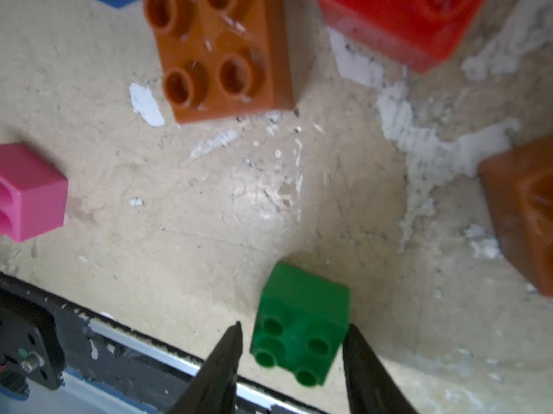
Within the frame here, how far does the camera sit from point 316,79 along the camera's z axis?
2.84 inches

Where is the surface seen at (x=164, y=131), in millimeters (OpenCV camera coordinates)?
(-44, -28, 96)

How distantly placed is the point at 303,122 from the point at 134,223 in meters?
0.095

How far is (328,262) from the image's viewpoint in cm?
9.2

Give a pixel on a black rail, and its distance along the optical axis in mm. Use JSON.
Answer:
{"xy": [103, 340], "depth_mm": 166}

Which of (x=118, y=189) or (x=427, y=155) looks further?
(x=118, y=189)

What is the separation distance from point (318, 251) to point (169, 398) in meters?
0.156

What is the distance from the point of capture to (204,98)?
0.064m

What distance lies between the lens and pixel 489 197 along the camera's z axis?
65mm

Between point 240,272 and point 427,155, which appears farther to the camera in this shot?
point 240,272

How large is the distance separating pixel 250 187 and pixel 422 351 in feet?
0.306

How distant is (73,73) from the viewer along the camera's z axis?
10.1cm

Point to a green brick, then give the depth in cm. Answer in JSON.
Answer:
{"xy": [300, 323], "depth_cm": 8.2}

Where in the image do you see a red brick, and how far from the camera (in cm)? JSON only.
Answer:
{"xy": [401, 28], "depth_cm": 4.8}

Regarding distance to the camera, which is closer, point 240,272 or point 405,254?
point 405,254

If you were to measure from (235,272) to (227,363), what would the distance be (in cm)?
3.8

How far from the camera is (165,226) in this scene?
114mm

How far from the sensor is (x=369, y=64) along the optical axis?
6.6cm

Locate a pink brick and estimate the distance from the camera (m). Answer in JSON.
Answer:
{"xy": [17, 194], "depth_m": 0.108}

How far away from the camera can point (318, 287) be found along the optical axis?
9.0 cm

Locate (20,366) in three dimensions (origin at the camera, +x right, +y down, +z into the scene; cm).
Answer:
(-19.8, 11.6, 19.5)
